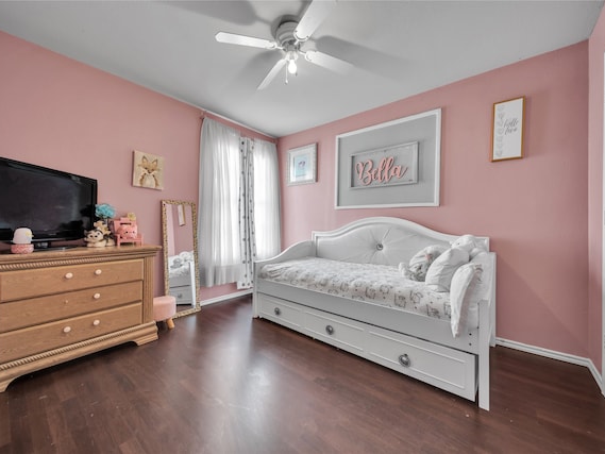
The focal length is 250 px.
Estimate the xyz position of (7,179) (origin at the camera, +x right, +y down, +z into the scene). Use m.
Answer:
(-1.89, -0.31, 1.58)

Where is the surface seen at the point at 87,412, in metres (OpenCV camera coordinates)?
(-1.13, 0.97, 1.31)

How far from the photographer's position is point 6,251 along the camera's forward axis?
65.8 inches

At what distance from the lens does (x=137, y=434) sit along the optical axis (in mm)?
1170

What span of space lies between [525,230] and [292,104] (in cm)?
250

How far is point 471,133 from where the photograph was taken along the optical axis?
2.34 metres

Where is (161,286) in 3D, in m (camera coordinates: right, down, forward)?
(-1.50, 0.63, 2.64)

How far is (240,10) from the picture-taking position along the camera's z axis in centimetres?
158

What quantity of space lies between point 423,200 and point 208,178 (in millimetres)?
2413

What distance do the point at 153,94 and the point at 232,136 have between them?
0.94 metres

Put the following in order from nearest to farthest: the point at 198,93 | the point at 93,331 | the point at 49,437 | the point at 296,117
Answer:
the point at 49,437 < the point at 93,331 < the point at 198,93 < the point at 296,117

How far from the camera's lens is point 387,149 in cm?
283

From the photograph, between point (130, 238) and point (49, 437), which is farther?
point (130, 238)

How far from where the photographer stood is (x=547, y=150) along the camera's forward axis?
6.59 ft

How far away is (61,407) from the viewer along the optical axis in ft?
4.36

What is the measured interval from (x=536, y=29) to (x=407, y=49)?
82 cm

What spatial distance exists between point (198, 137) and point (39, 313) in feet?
7.11

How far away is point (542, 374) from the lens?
1.74 meters

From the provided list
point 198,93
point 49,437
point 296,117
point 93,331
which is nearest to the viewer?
point 49,437

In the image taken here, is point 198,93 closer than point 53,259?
No

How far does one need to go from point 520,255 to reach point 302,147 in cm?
270

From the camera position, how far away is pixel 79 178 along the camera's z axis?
1.97 meters

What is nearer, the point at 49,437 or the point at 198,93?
the point at 49,437
